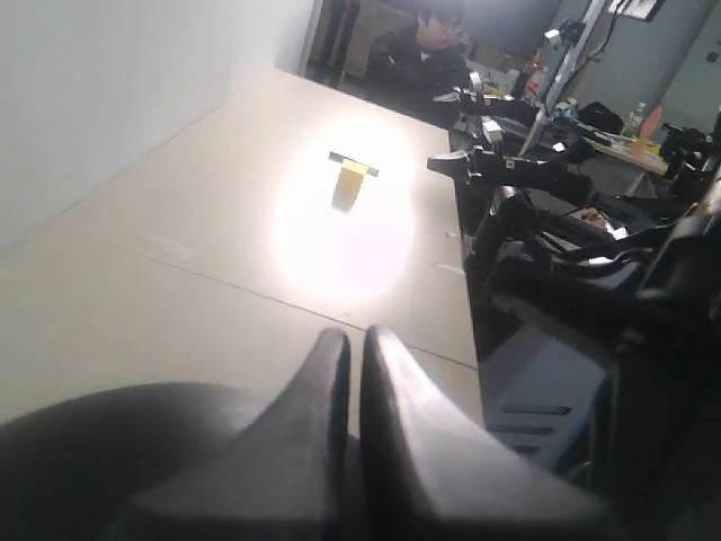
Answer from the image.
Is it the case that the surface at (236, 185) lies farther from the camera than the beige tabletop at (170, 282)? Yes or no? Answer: yes
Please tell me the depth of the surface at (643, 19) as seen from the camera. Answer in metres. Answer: 1.10 m
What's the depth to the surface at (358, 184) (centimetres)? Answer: 119 cm
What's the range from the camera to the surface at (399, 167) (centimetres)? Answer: 144 cm
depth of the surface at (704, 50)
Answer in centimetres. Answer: 333 cm
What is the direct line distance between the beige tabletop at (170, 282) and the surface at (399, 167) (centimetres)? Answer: 80 cm
